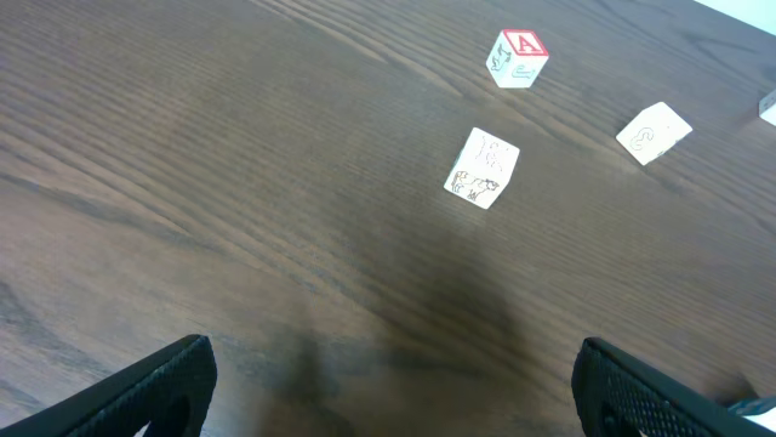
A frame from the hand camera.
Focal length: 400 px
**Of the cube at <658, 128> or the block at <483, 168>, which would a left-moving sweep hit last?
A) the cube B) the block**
B

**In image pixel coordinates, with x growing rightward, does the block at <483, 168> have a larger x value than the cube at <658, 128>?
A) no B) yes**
A

